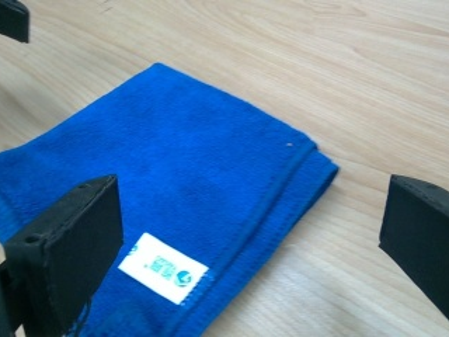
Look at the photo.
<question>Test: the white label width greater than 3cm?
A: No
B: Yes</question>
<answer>A</answer>
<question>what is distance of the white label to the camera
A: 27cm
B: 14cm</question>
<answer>B</answer>
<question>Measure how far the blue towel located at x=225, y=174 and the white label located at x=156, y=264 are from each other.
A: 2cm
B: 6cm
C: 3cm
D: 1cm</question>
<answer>B</answer>
